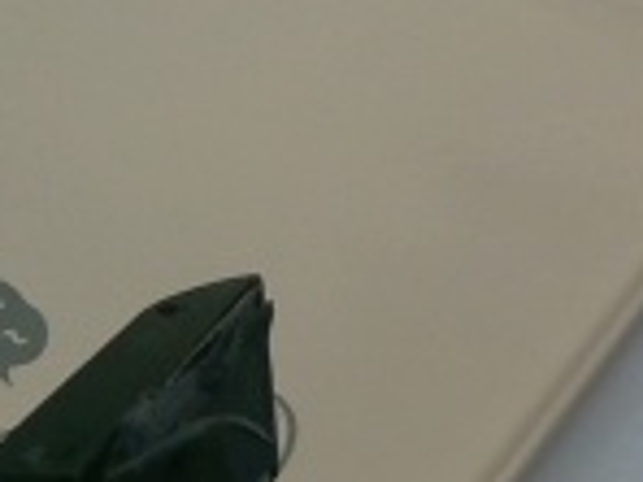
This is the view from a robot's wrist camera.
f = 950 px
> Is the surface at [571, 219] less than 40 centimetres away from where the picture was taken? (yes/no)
yes
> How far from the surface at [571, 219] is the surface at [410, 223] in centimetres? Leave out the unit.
3.6
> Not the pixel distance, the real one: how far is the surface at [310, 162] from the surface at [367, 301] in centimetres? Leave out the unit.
4.3
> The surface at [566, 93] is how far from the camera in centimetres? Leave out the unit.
23.1
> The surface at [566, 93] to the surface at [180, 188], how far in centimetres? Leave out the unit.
9.5
